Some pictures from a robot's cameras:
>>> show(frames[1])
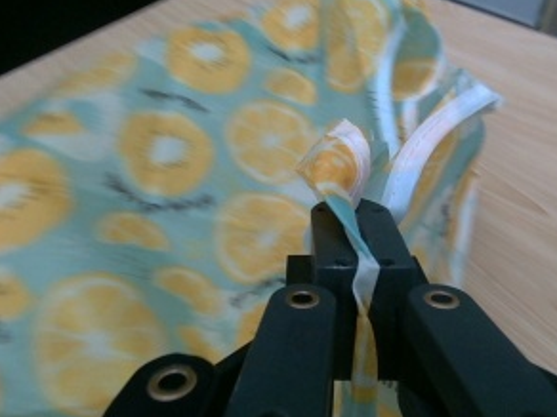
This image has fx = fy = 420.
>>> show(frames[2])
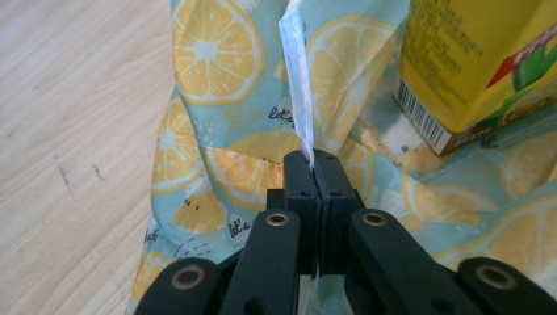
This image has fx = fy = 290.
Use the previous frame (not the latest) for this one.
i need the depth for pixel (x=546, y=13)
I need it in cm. 116.1 centimeters
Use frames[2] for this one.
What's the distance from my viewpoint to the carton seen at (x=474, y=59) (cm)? 9.2 centimeters
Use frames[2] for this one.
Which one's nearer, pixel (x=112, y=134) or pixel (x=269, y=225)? pixel (x=269, y=225)
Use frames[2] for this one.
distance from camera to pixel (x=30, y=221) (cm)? 18.1 centimeters
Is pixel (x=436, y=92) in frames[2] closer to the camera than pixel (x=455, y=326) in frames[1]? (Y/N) N
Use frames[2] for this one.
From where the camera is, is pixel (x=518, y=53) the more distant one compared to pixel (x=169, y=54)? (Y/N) N
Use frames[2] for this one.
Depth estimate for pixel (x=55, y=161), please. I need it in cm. 19.6 centimeters
